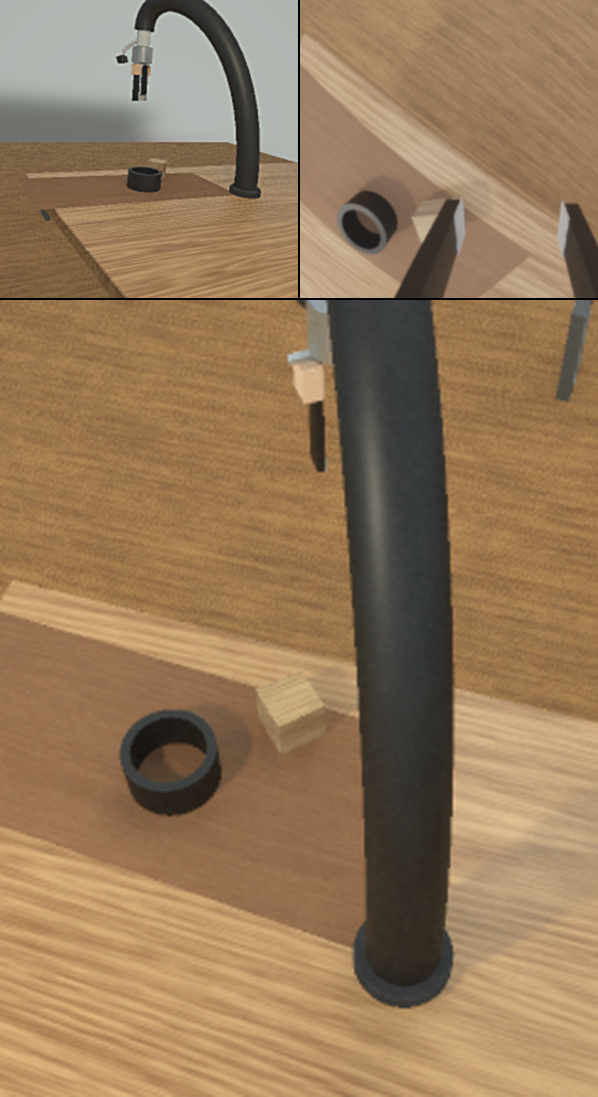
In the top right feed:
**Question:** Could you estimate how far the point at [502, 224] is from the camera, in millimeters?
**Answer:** Approx. 384 mm.

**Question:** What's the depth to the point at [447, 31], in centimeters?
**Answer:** Approx. 105.7 cm.

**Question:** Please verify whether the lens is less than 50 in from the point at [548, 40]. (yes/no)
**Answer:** Yes.

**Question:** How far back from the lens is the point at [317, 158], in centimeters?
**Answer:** Approx. 44.0 cm.

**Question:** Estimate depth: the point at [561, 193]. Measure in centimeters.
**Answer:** Approx. 112.4 cm.

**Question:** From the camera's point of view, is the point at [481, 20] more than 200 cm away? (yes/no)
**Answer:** No.

